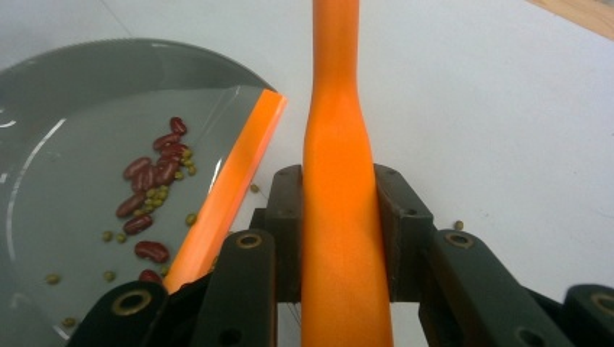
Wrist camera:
[INFO] more remote of the orange brush handle at (341, 188) and the spot at (180, 190): the spot at (180, 190)
[INFO] lens-to-spot at (356, 175) distance: 9.4 cm
[INFO] camera depth of the spot at (274, 112): 20.0 cm
[INFO] farther from camera (the spot at (42, 326) vs the spot at (420, 255)): the spot at (42, 326)
